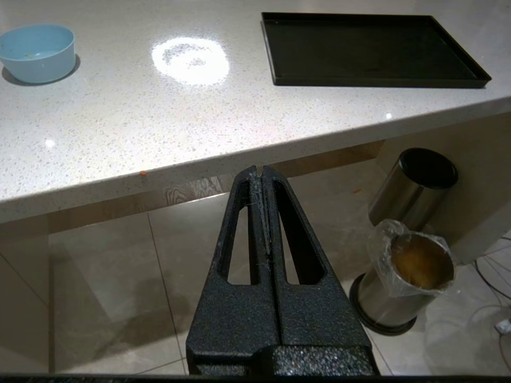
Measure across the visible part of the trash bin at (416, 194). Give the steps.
Physical size ≈ 20.3 cm
Edge pixels: (387, 177), (436, 207)
Apparent size = sqrt((436 - 387)^2 + (207 - 177)^2) = 57 px
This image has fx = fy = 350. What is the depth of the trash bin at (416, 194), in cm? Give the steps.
Depth = focal length * physical size / apparent size = 350 * 20.3 / 57 = 124.6 cm
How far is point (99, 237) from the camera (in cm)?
138.7
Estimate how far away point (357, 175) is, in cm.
167.7
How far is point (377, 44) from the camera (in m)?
0.660
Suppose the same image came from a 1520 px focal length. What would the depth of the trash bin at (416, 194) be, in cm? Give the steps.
Depth = focal length * physical size / apparent size = 1520 * 20.3 / 57 = 541.3 cm
